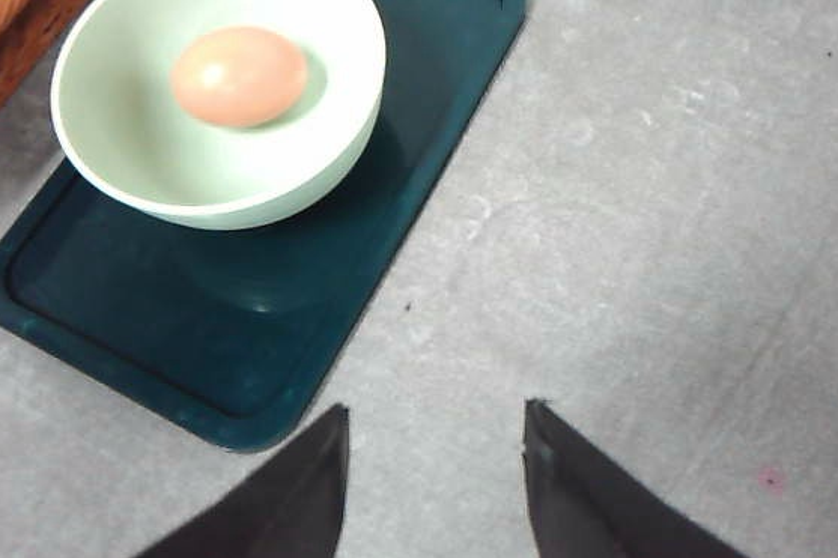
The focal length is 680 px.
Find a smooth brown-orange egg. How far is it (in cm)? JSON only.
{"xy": [238, 75], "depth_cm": 29.9}
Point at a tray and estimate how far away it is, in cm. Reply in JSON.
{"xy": [218, 330], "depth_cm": 29.4}
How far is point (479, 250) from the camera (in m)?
0.305
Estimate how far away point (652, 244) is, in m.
0.301
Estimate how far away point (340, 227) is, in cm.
30.9
